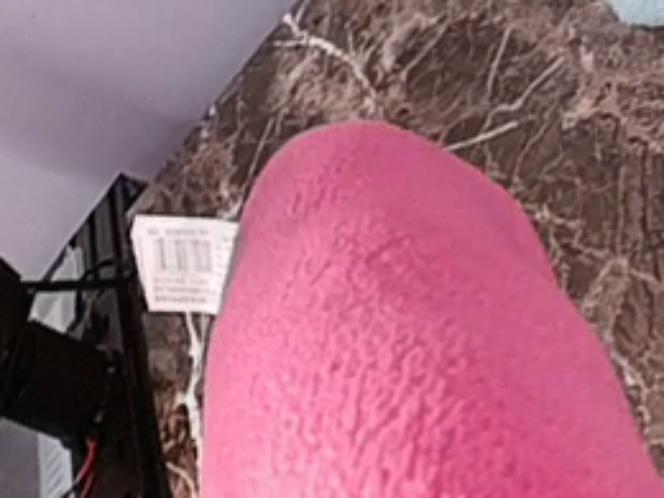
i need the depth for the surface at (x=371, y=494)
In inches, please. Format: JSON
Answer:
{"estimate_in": 2.8}
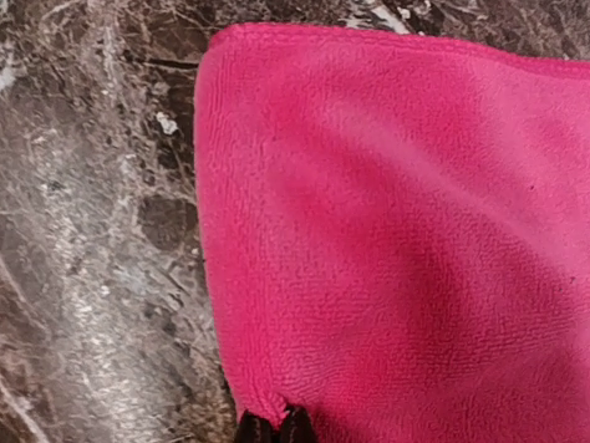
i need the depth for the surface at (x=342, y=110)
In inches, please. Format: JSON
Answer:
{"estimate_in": 4.2}
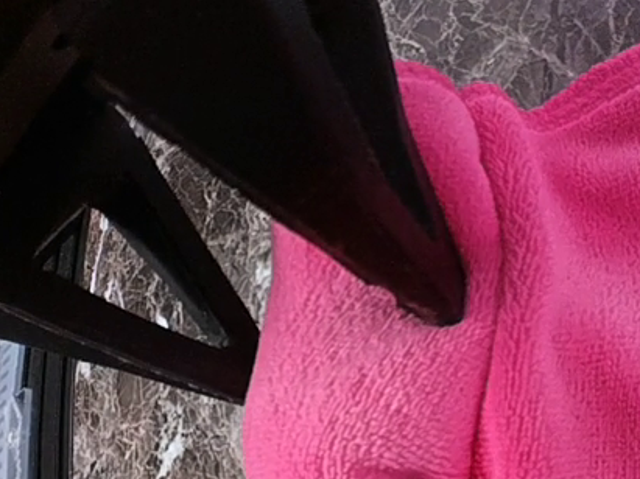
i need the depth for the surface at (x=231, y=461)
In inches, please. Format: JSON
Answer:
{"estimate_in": 6.2}
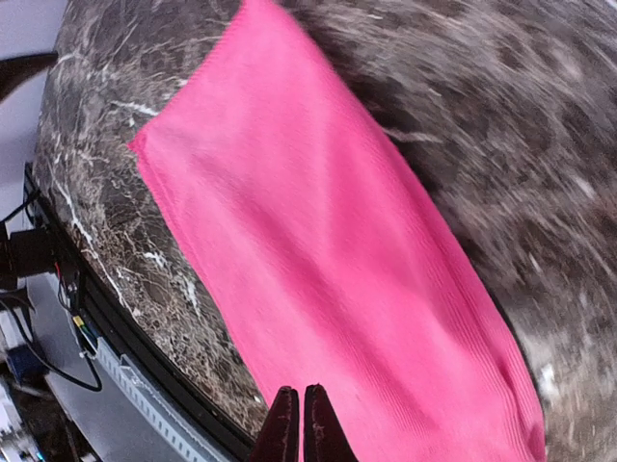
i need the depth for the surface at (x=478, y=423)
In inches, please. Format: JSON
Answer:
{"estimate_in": 4.8}
